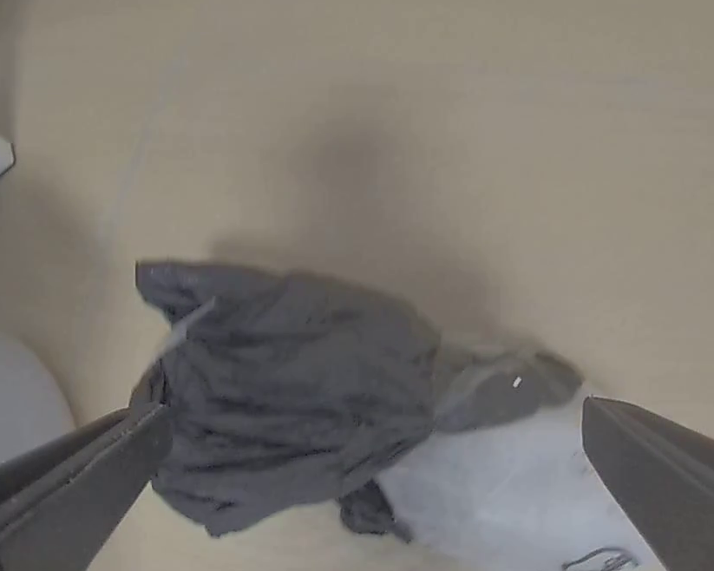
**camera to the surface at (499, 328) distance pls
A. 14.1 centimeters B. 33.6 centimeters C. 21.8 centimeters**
C. 21.8 centimeters

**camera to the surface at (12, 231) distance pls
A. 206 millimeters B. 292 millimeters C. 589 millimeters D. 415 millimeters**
B. 292 millimeters

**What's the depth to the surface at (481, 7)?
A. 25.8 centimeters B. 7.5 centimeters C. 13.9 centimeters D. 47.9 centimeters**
A. 25.8 centimeters

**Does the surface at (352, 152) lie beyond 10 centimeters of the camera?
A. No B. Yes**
B. Yes

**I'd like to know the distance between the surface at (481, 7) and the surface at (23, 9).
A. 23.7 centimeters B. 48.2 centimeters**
B. 48.2 centimeters

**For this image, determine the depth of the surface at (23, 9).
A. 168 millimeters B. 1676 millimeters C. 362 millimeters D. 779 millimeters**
C. 362 millimeters

